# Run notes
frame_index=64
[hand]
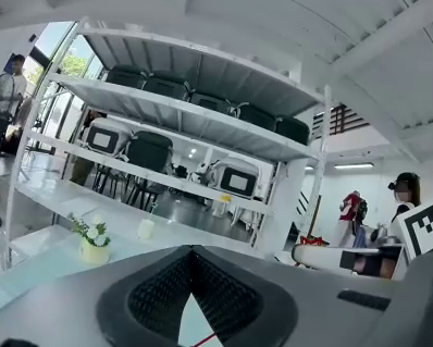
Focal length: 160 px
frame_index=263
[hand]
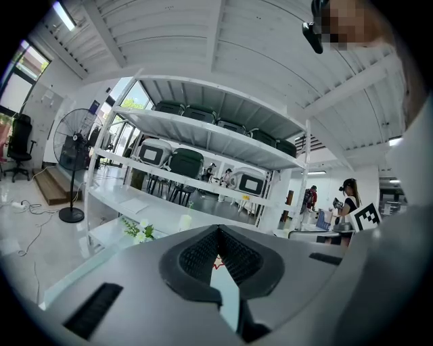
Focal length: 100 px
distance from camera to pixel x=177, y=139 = 1.207 m
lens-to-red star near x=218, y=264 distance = 0.417 m
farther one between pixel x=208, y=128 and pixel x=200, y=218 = Pixel x=200, y=218
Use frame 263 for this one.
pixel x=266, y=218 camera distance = 1.274 m
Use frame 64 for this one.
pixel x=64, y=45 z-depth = 0.670 m
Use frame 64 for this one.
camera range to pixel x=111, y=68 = 0.860 m
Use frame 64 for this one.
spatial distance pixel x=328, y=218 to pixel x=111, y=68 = 5.562 m
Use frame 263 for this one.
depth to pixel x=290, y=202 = 3.530 m
